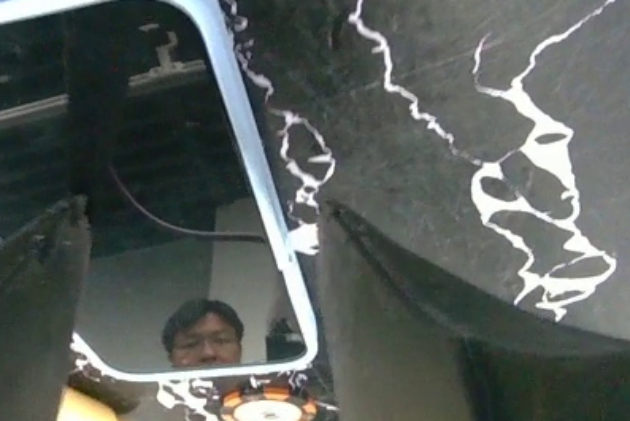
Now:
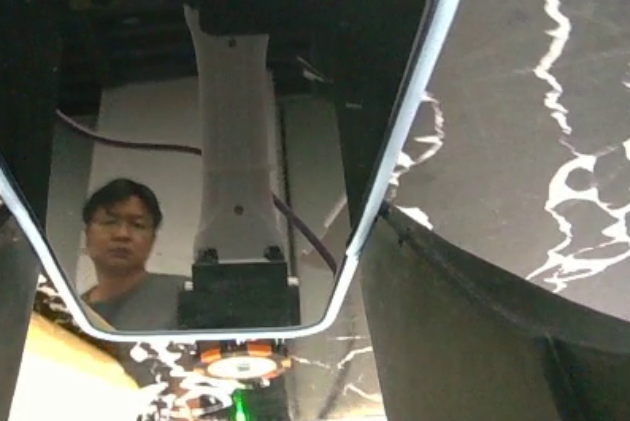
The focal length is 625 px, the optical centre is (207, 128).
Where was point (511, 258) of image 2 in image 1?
[483, 280]
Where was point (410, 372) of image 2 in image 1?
on the gripper
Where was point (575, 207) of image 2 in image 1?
[513, 219]
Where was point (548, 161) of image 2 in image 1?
[452, 171]
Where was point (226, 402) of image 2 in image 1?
out of view
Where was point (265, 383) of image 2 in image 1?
out of view
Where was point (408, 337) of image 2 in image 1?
on the gripper
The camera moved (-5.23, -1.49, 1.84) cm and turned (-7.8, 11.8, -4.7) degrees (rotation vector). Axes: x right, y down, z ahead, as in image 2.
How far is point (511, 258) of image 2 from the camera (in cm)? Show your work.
Same point in image 1: (483, 280)
Lens distortion: small
Without the rotation = (483, 280) rotated by (7.8, -11.8, 4.7) degrees = (327, 201)
Shift in x = 327 - 511 = -184 px
Pixels from centre = 327 - 207 = 120 px
Depth = (focal length · move right - pixels from centre · move ahead) / shift = (625 · (-5.23) - 120 · 1.84) / (-184) = (-3268.75 - 220.8) / (-184) = -3489.55 / (-184) = 19.0 cm
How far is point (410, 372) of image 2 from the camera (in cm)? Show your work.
Same point in image 1: it moves with the camera, so can't triangulate
Depth by eye ≈ 10.8 cm
